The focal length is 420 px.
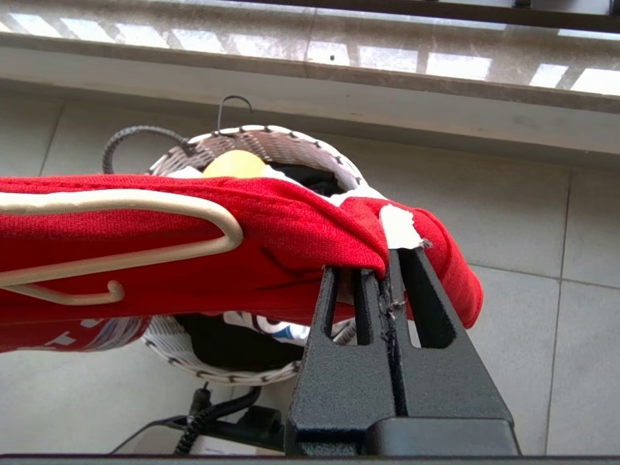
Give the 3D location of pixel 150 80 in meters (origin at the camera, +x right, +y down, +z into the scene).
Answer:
(-0.325, -0.312, 0.877)

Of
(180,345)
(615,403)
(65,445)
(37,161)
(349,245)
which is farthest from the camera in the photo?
(37,161)

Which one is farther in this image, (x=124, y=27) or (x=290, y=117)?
(x=290, y=117)

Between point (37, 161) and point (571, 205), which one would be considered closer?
point (571, 205)

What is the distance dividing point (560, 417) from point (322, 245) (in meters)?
0.856

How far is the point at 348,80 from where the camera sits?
0.697 meters

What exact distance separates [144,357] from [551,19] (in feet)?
3.188

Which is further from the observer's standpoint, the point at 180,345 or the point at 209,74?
the point at 209,74

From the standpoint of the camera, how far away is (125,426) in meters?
0.899

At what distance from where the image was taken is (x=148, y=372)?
0.914 metres

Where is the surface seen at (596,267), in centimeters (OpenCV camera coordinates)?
(56.4, 6.9, 78.3)

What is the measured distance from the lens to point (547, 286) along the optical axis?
2.604 ft

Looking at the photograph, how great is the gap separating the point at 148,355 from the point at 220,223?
916 millimetres

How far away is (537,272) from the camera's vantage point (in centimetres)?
80.4

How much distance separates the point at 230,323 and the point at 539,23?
0.608 meters

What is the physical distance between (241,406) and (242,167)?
0.415 m

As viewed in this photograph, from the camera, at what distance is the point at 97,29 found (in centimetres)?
77.7

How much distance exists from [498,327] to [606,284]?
22.6 cm

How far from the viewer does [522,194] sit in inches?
33.14

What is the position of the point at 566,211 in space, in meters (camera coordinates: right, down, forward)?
(0.523, -0.043, 0.816)

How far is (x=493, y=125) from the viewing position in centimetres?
75.9

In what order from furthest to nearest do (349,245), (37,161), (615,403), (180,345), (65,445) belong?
(37,161) → (65,445) → (615,403) → (180,345) → (349,245)

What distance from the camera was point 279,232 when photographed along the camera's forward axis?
4.28 inches
